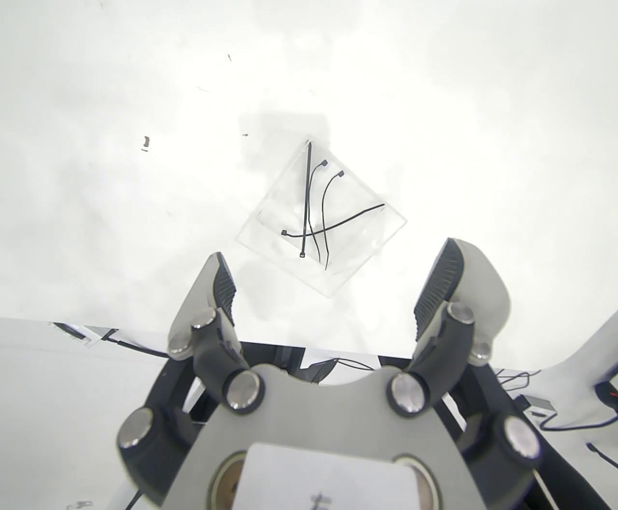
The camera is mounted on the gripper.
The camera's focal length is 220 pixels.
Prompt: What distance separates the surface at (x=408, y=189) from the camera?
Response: 19.1 centimetres

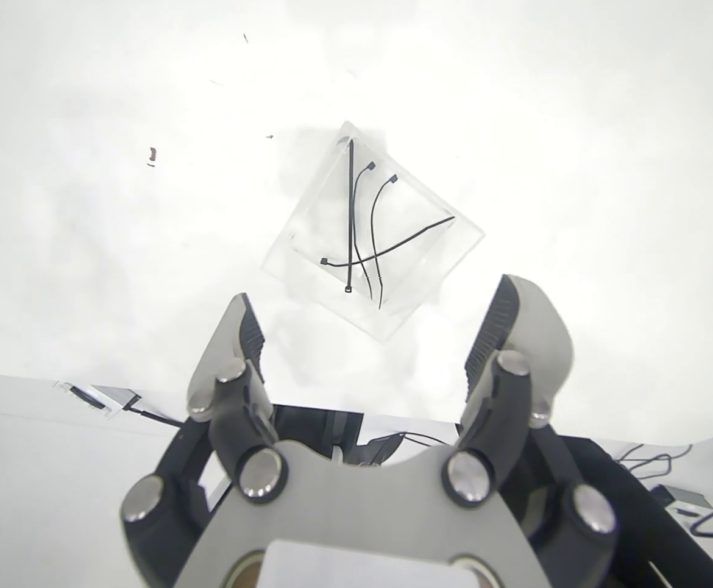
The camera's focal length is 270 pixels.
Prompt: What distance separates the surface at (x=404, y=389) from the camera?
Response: 25.7 centimetres

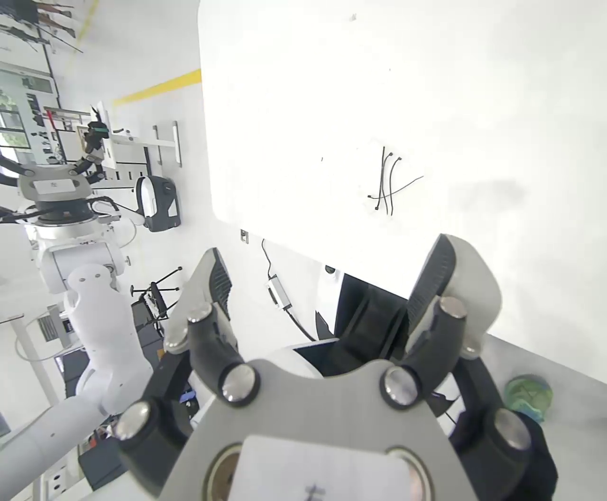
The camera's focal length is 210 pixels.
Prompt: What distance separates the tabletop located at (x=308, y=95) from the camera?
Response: 39.3 centimetres

